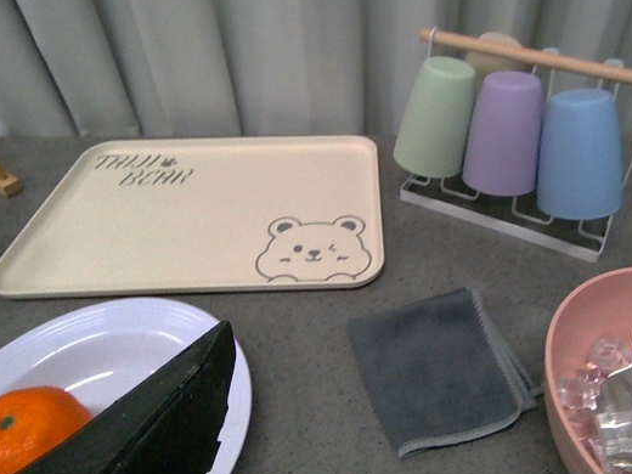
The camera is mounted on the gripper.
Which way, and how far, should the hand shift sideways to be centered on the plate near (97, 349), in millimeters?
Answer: Seen from the wrist camera, the plate near (97, 349) is offset from the fingertips by 247 mm to the left.
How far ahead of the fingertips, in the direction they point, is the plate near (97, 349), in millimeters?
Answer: Measured along the approach axis, the fingertips are short of the plate near (97, 349) by 215 mm.
